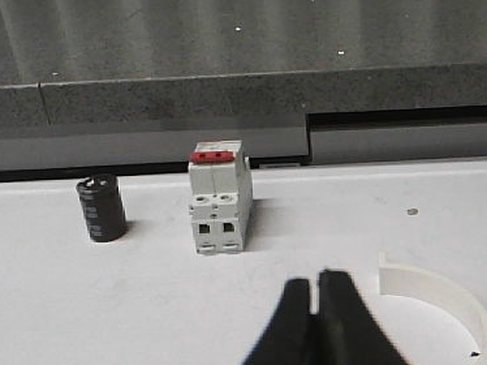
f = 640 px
[request] Is the black cylinder on the left or right of the gripper as seen in the photo?
[reply] Left, judging by the image.
[request] find the forward offset of the black cylinder from the fingertips along the approach axis
[reply] 0.347m in the pointing direction.
